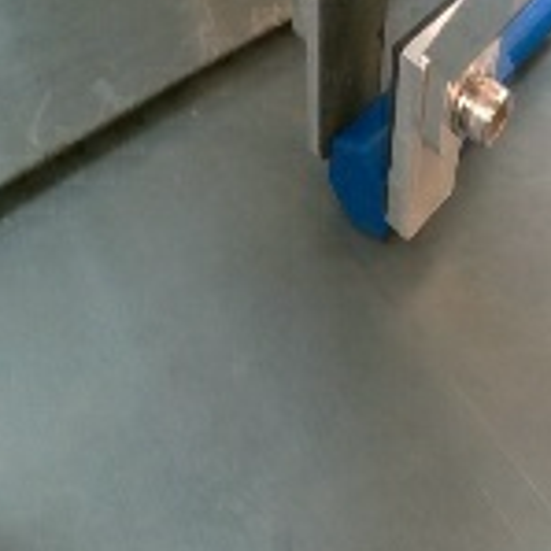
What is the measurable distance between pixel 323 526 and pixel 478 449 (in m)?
0.036

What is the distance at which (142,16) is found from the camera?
176 millimetres

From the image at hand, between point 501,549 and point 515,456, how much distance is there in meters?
0.016

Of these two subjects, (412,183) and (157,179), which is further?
(157,179)

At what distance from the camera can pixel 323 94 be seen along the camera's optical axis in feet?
0.470

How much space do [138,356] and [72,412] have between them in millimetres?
17

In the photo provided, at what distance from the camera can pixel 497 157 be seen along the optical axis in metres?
0.164

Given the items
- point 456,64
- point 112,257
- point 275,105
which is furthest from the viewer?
point 275,105

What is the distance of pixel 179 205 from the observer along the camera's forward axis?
168 millimetres

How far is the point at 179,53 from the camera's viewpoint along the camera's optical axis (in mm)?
181

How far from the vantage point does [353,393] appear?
133 mm

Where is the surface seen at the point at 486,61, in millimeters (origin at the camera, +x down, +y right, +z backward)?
(-35, 45, -120)

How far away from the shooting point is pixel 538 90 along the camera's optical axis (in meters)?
0.176

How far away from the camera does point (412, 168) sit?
13.4cm

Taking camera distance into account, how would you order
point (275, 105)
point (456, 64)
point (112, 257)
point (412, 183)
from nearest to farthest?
point (456, 64)
point (412, 183)
point (112, 257)
point (275, 105)

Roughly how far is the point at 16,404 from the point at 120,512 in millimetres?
35

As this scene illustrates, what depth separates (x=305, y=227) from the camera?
15.9cm

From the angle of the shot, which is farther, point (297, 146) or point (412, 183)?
point (297, 146)

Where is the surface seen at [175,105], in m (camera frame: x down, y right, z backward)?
(-0.041, -0.031, -0.190)

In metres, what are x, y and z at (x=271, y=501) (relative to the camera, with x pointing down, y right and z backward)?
(0.036, -0.001, -0.123)

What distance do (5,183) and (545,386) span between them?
14.7 cm

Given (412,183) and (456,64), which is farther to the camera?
(412,183)

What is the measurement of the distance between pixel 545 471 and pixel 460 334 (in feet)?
0.101
